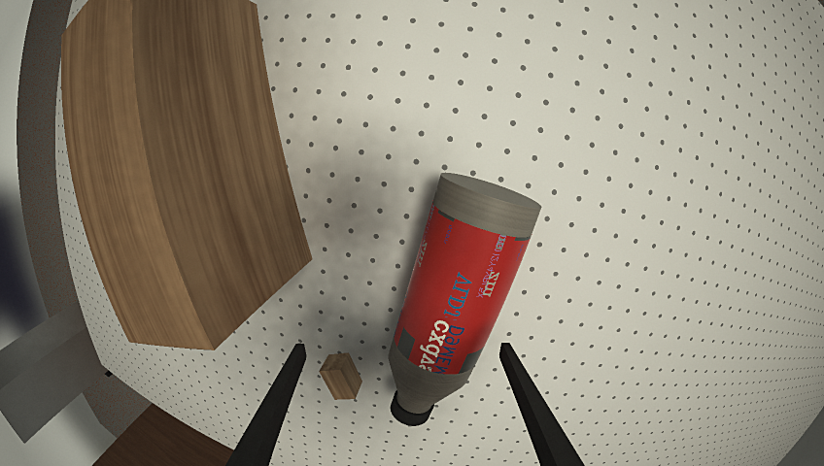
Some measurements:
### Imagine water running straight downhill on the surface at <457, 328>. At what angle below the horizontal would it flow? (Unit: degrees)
around 6°

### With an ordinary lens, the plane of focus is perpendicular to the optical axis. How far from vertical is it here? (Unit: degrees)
around 71°

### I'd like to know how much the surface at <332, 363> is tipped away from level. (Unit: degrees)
around 90°

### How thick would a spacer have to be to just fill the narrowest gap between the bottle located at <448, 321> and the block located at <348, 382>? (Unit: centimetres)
around 3.0 cm

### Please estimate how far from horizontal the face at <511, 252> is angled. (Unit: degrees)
around 36°

